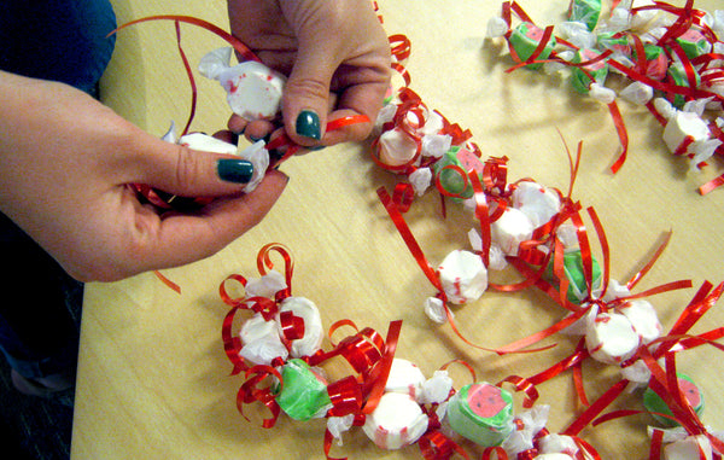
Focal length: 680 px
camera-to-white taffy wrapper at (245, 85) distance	28 cm
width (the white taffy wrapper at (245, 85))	2 cm
